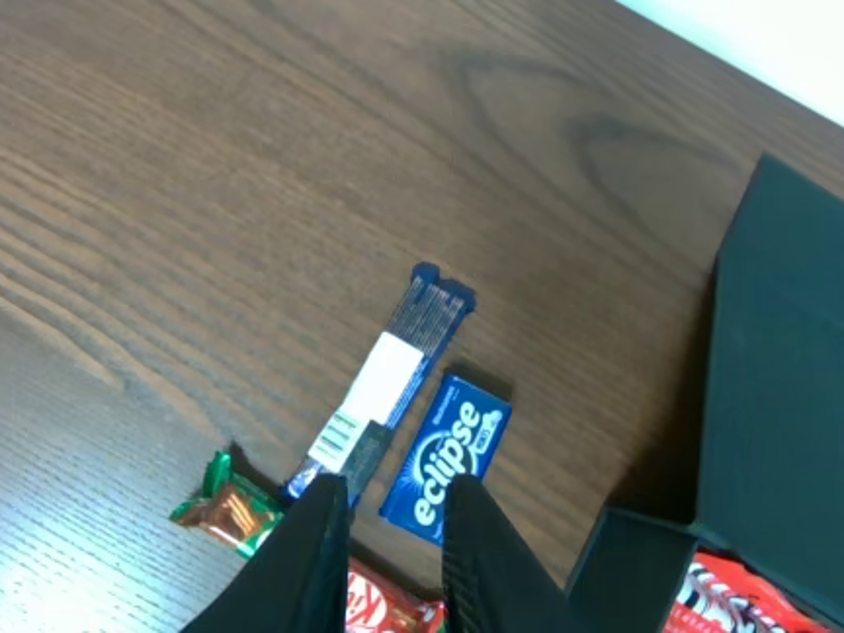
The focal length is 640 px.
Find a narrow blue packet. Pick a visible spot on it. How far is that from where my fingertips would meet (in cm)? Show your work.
Where the fingertips would meet: pixel (386, 506), depth: about 9.5 cm
Narrow blue packet: pixel (467, 417), depth: about 31.6 cm
Forward = object depth - fingertip depth = 31.6 - 9.5 = 22.1 cm
Right of the fingertips: about 3.8 cm
Down from the fingertips: about 3.3 cm
Total distance = sqrt(forward^2 + right^2 + down^2) = sqrt(22.1^2 + 3.8^2 + 3.3^2) = 22.7 cm
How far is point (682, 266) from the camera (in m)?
0.374
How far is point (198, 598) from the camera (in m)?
0.304
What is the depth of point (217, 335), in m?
0.331
